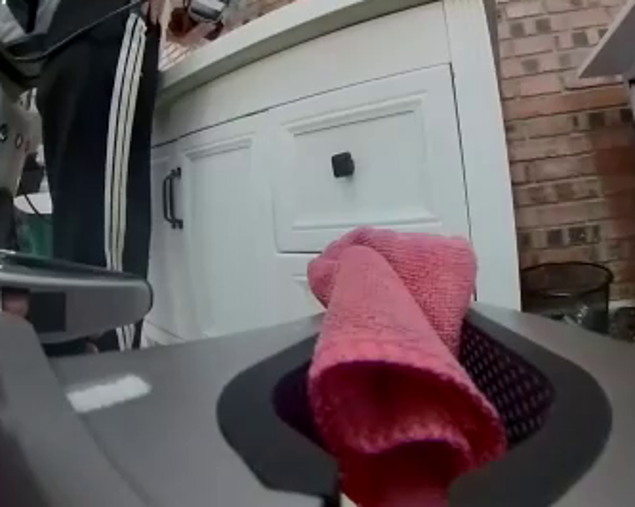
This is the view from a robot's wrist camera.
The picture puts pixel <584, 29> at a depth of 38.1 centimetres.
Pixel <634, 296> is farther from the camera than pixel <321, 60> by 12.2 centimetres.
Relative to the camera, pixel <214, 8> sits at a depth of 58.4 centimetres.
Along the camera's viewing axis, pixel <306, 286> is 46.1 centimetres out.
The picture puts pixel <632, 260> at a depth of 47.7 centimetres.
